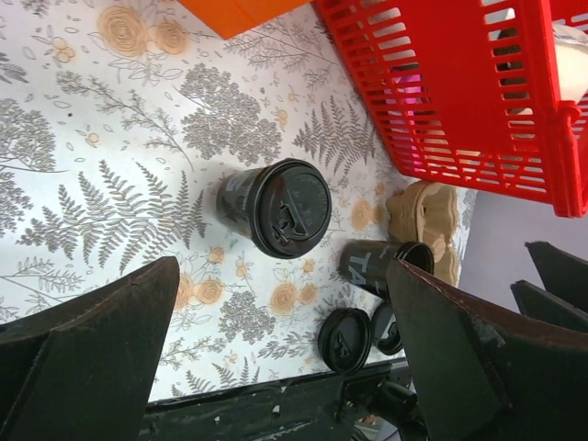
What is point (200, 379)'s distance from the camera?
0.392 metres

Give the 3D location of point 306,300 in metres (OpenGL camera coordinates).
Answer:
(0.026, -0.102, -0.479)

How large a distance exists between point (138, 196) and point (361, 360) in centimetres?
38.6

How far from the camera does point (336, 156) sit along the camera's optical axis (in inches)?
18.85

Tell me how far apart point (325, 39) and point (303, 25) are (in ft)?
0.121

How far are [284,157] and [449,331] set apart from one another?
34.9cm

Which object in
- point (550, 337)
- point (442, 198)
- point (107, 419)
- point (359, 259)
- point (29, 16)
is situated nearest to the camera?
point (550, 337)

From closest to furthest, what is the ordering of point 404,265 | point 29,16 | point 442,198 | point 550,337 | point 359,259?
point 550,337 < point 404,265 < point 29,16 < point 359,259 < point 442,198

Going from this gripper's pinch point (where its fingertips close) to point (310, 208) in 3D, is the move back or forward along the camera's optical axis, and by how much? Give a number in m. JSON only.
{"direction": "forward", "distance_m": 0.175}

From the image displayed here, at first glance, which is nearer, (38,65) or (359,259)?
(38,65)

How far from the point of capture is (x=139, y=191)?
32.4cm

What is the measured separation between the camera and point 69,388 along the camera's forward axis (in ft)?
0.250

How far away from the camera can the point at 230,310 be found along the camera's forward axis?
40.4 centimetres

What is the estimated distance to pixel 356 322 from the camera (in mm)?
529

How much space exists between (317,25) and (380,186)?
0.241 metres

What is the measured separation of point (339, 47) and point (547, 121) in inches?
9.45

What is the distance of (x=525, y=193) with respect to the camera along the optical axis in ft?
1.371

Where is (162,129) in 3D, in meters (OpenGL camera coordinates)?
(-0.114, 0.087, -0.329)

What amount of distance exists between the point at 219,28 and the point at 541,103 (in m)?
0.302

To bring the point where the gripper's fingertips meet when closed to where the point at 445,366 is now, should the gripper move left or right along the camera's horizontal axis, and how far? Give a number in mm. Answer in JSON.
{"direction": "right", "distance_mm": 45}

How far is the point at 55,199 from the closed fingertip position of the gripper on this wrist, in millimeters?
230

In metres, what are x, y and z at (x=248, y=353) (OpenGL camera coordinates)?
(-0.046, -0.154, -0.429)

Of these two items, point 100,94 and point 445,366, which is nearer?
point 445,366

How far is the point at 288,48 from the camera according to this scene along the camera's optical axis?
0.406 metres

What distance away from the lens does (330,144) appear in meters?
0.468

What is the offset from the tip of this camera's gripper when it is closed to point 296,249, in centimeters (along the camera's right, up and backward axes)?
(1.0, -0.4, -16.5)

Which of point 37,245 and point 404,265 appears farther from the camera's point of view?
point 37,245
